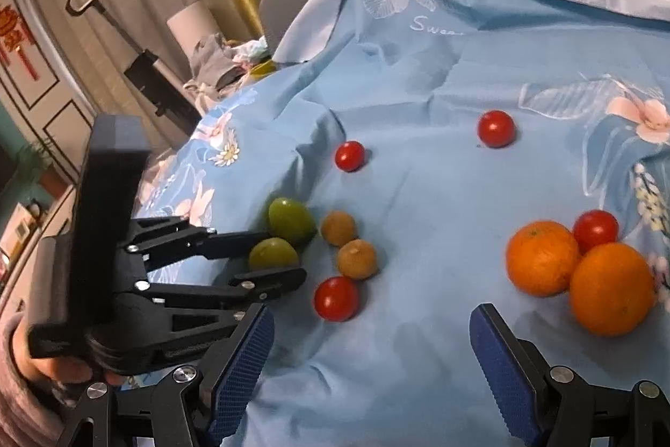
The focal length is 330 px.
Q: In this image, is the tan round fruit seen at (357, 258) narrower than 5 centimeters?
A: Yes.
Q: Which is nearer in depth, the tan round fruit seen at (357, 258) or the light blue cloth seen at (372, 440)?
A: The light blue cloth.
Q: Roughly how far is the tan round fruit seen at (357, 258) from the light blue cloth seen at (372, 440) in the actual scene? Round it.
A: 11 centimeters.
